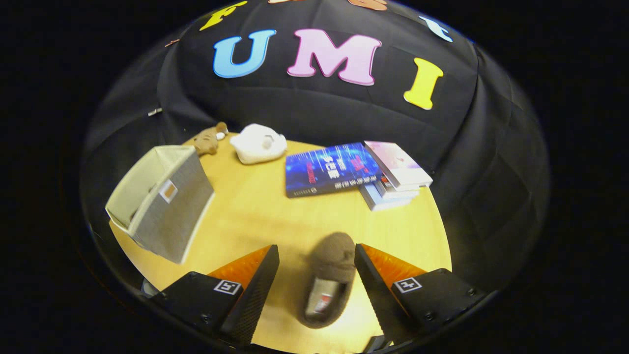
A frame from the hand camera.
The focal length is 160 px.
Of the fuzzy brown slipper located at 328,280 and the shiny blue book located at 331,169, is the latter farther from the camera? yep
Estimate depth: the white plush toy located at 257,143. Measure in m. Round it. About 0.47 metres from the camera.
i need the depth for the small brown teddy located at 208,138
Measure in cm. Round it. Looks like 55 centimetres.
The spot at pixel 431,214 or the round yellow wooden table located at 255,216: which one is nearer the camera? The round yellow wooden table located at 255,216 sits closer.
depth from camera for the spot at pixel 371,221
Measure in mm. Roughly 403 millimetres from the viewpoint.
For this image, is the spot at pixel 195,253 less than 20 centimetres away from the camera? nope
